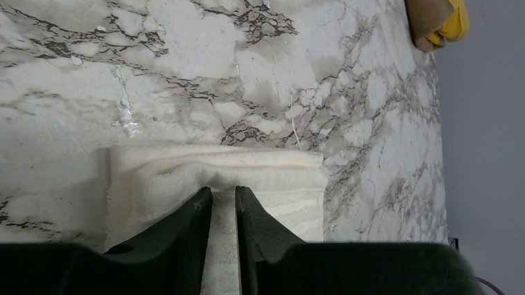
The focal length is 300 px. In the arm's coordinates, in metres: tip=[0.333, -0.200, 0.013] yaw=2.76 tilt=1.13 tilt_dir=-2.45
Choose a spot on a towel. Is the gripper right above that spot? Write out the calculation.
Towel: at (160, 174)
Where the gripper would land: (220, 192)
Error right in the picture ~ -0.032 m
Error up in the picture ~ 0.009 m
Picture right, in the arm's axes = (cos(yaw), sin(yaw)) = (cos(2.76), sin(2.76)) = (-0.928, 0.372)
Picture up, in the arm's axes = (-sin(yaw), cos(yaw)) = (-0.372, -0.928)
Move = error right * picture right + error up * picture up = -0.032 * (-0.928, 0.372) + 0.009 * (-0.372, -0.928) = (0.026, -0.020) m
New position = tip + move = (0.333, -0.200) + (0.026, -0.020) = (0.359, -0.220) m
Distance to move = sqrt(0.026**2 + (-0.020)**2) = 0.033 m
Lined up (within 0.02 m)? 0.033 >= 0.02, so no
